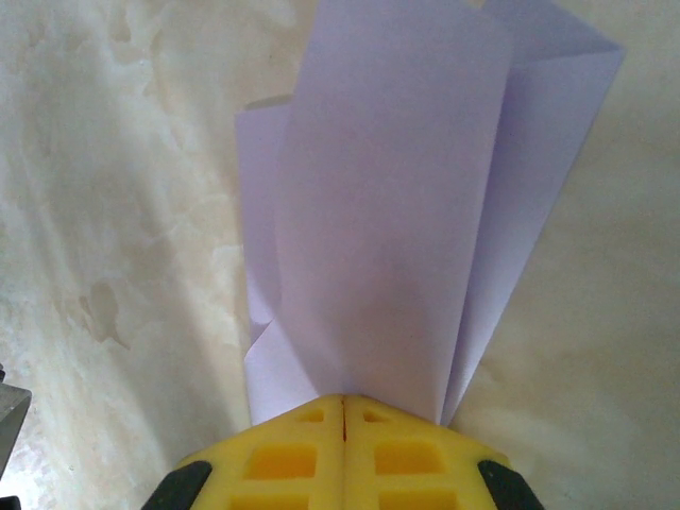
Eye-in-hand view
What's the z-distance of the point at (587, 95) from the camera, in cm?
Its depth is about 5.7 centimetres.
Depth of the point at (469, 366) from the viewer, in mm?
The camera is 74 millimetres from the point at (469, 366).
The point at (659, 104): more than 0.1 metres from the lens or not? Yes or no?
no
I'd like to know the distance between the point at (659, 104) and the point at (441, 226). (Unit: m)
About 0.033 metres.
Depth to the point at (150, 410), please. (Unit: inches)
Roughly 6.3 inches from the viewpoint.
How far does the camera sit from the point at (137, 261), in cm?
Maybe 14.6 centimetres.
